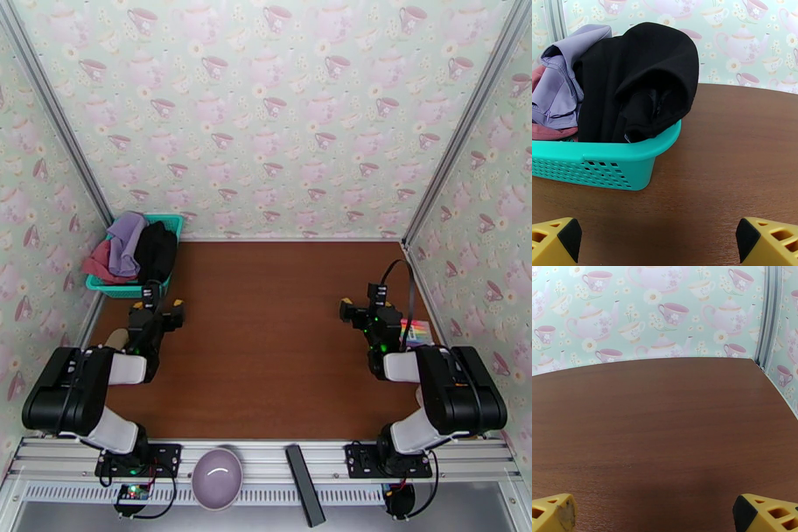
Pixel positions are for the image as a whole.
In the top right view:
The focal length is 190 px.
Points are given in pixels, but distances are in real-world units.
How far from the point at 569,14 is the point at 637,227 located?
0.464 m

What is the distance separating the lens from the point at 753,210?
0.578 feet

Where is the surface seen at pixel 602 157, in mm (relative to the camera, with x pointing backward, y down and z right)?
(-109, 15, -39)

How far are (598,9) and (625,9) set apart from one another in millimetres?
67

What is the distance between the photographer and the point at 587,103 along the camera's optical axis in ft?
0.620

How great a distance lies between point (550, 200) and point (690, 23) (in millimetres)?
415

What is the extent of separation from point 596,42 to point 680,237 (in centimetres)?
24.7

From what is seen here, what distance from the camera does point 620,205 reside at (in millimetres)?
191

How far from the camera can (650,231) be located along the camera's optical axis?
168 millimetres

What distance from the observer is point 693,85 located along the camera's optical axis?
118 mm

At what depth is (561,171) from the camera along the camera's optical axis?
169 millimetres

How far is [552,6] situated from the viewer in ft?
0.931

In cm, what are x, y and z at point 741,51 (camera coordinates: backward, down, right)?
(-37.5, -19.2, 18.1)

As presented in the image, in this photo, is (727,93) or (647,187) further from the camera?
(727,93)

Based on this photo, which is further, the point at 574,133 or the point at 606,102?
the point at 574,133

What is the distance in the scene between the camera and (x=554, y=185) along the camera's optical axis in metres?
0.207

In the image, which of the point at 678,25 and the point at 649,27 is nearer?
the point at 649,27
